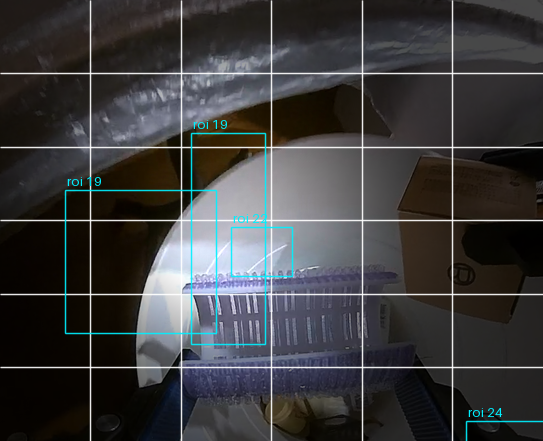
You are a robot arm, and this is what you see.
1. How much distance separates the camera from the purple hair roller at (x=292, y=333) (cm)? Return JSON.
{"estimate_cm": 10.5}
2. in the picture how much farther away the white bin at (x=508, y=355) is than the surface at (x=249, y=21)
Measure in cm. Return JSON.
{"estimate_cm": 12.4}
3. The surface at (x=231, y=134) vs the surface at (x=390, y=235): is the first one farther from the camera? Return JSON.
{"estimate": true}
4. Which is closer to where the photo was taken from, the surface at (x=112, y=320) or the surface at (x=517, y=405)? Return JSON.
{"estimate": "surface at (x=517, y=405)"}
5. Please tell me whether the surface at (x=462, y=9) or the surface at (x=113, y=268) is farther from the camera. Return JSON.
{"estimate": "surface at (x=113, y=268)"}
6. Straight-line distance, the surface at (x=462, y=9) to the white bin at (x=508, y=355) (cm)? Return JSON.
{"estimate_cm": 23.7}
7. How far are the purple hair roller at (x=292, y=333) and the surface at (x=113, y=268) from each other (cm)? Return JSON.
{"estimate_cm": 86.3}
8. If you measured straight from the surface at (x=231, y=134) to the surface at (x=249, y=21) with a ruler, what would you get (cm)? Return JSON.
{"estimate_cm": 107.0}
